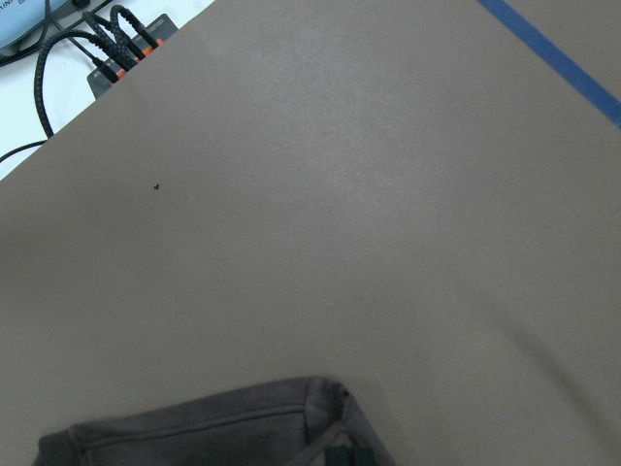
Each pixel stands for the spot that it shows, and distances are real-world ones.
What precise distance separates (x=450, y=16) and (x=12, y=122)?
1.347 feet

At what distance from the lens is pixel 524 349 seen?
0.214 meters

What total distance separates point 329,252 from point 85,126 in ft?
0.594

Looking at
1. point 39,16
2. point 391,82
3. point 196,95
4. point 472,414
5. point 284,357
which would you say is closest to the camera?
point 472,414

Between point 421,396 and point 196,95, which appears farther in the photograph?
point 196,95

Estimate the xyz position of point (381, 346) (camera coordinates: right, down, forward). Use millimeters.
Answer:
(35, 58, 226)

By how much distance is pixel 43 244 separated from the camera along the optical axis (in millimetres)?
277

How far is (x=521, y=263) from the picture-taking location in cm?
22.2

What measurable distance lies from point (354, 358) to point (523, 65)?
181 mm

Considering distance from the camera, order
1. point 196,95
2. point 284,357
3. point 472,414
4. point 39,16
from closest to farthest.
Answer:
point 472,414, point 284,357, point 196,95, point 39,16

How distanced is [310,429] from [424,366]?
0.210ft

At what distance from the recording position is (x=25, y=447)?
0.252m

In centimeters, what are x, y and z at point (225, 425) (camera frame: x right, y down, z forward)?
(-4.5, 10.1, 23.3)

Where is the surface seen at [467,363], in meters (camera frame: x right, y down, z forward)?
(0.075, 0.064, 0.217)

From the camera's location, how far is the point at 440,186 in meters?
0.238

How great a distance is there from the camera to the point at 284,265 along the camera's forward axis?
245mm

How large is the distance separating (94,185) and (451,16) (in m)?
0.236

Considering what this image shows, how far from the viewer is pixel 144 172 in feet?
0.900

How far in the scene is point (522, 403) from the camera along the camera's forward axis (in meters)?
0.209

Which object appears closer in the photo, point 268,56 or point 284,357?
point 284,357

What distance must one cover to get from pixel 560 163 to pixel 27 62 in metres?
0.483

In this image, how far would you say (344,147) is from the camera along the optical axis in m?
0.253

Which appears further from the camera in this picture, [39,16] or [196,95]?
[39,16]
